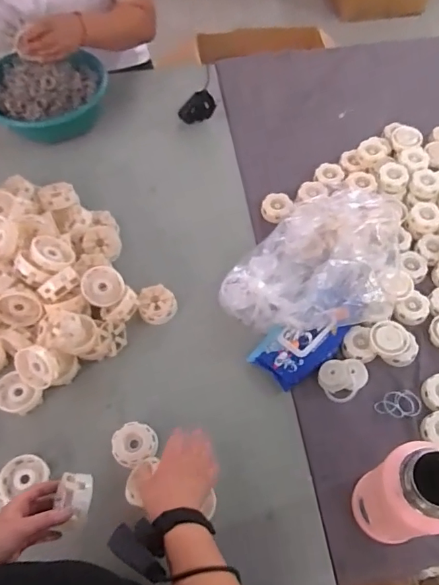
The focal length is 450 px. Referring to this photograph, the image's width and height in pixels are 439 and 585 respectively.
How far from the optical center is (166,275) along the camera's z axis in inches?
37.91

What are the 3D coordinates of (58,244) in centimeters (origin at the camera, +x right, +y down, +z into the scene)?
(-27.6, -7.7, 83.2)

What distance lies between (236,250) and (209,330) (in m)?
0.228

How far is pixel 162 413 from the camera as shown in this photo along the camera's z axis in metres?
0.738

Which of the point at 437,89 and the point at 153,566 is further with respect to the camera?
the point at 437,89

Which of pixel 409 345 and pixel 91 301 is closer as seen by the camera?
pixel 409 345

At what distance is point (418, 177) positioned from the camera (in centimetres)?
92.1

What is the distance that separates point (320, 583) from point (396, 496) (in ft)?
0.736

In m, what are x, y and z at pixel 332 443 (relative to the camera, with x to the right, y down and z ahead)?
(0.174, 0.235, 0.656)

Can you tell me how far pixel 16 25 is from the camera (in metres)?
0.982

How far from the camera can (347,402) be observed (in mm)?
697

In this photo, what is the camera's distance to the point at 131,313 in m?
0.792

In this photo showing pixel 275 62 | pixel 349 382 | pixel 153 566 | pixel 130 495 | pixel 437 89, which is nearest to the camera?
pixel 153 566

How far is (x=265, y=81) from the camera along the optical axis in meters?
1.222

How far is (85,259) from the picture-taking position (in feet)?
2.763

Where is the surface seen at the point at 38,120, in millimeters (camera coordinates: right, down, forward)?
(-368, -347, 1030)

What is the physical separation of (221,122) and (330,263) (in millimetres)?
562

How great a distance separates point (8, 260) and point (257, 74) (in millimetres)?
802

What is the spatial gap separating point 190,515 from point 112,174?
792 millimetres

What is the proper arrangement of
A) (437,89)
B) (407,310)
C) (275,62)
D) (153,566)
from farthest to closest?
(275,62) > (437,89) > (407,310) > (153,566)

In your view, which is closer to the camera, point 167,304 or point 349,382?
point 349,382

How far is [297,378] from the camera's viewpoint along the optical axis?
0.719 meters

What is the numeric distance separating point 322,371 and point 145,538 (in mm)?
375
